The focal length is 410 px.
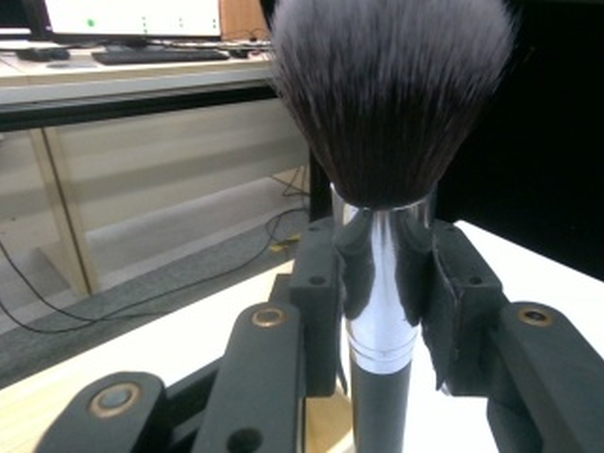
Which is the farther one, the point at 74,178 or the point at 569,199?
the point at 74,178

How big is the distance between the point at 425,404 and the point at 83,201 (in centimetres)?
126.7

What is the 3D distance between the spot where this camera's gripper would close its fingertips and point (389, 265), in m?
0.030

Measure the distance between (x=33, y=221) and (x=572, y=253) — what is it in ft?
4.601

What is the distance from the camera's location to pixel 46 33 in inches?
54.41

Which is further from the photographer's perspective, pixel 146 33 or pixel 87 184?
pixel 146 33

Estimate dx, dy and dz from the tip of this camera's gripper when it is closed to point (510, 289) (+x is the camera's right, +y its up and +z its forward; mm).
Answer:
(232, -70, 361)

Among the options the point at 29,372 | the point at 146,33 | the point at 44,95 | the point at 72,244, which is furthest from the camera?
the point at 146,33

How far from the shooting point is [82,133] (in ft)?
4.078

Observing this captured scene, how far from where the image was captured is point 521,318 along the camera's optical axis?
2.65 inches

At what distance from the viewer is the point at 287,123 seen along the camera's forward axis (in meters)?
1.748

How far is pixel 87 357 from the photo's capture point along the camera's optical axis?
15.94 inches

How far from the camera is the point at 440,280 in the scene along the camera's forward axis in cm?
8.0

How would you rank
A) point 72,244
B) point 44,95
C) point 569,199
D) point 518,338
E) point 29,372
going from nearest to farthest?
1. point 518,338
2. point 569,199
3. point 44,95
4. point 29,372
5. point 72,244

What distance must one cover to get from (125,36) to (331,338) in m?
1.728

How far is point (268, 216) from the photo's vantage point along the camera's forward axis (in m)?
2.009

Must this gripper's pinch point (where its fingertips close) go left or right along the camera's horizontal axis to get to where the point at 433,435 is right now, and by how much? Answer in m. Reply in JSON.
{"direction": "right", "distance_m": 0.082}

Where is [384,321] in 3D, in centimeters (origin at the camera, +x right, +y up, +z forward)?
(1.8, -2.1, 8.8)

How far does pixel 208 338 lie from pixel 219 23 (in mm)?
1602

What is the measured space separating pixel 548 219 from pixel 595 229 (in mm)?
98

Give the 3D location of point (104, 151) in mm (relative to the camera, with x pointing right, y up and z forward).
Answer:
(-597, 228, 1302)

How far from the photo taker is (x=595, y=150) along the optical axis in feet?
2.408

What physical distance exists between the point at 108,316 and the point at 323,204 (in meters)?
0.809

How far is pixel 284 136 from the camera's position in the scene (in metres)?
1.760

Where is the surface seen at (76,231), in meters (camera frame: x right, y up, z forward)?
(-0.695, -0.015, 1.331)

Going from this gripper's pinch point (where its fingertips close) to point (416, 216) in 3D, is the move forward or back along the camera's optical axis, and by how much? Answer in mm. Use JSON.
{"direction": "back", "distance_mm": 33}
